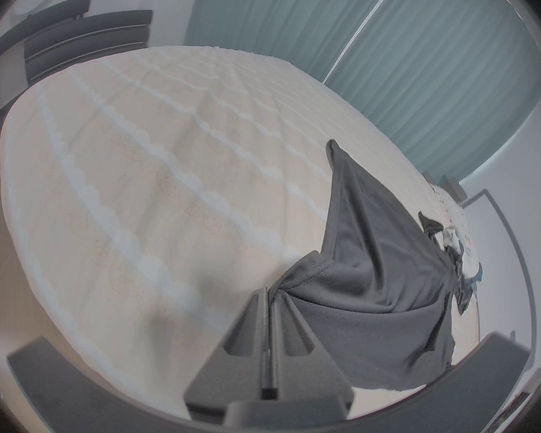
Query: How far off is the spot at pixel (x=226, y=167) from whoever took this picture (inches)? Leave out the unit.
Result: 6.5
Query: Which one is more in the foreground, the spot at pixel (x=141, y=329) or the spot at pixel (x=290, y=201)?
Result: spot at pixel (x=141, y=329)
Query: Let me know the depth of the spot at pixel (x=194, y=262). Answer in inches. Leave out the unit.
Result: 4.3
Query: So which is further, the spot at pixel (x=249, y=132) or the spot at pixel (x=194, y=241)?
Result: spot at pixel (x=249, y=132)
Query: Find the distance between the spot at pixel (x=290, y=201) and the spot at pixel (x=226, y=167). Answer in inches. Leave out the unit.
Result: 3.1
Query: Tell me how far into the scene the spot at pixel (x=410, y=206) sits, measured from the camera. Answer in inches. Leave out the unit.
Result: 15.9
